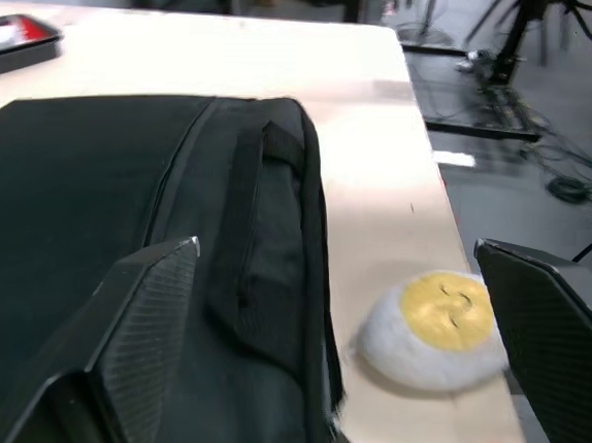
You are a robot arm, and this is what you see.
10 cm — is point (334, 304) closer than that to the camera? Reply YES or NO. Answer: NO
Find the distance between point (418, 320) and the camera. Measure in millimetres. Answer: 218 mm
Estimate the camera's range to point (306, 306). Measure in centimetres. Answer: 20.8 cm
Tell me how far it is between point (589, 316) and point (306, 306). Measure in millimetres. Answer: 151 mm
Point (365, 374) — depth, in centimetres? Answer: 20.1 cm
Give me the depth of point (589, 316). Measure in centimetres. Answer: 6.5 cm
